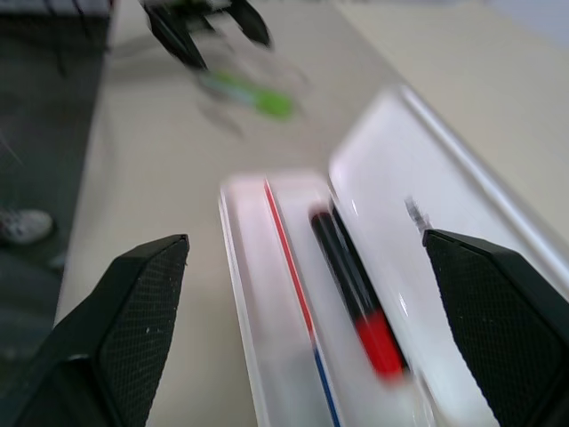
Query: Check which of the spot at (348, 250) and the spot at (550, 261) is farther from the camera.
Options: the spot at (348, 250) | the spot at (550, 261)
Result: the spot at (348, 250)
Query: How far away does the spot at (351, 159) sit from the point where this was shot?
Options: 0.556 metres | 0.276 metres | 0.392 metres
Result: 0.276 metres
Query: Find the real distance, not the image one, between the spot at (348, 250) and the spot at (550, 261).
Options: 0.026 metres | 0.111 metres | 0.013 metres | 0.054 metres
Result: 0.111 metres
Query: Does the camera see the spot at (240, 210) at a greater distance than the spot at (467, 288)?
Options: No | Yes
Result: Yes
